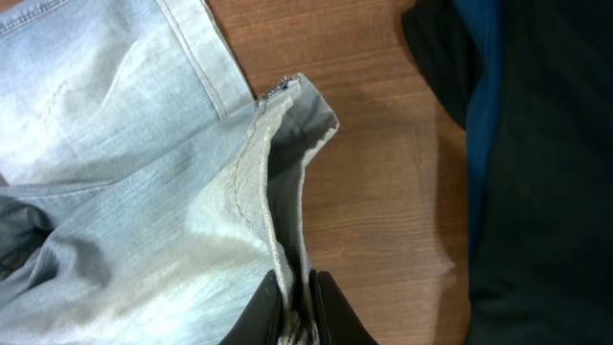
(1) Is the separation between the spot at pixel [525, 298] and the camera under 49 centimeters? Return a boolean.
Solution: True
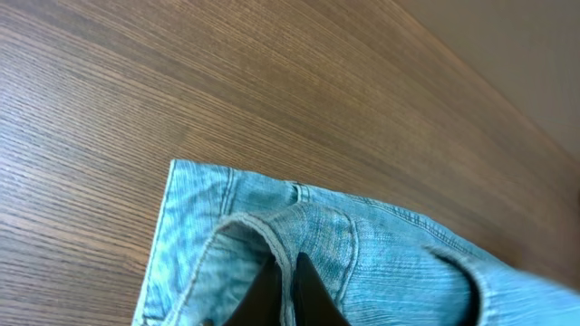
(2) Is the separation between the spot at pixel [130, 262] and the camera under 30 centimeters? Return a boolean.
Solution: True
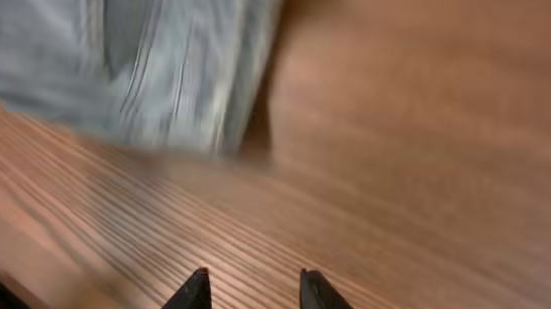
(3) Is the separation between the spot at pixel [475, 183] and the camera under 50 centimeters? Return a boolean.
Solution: True
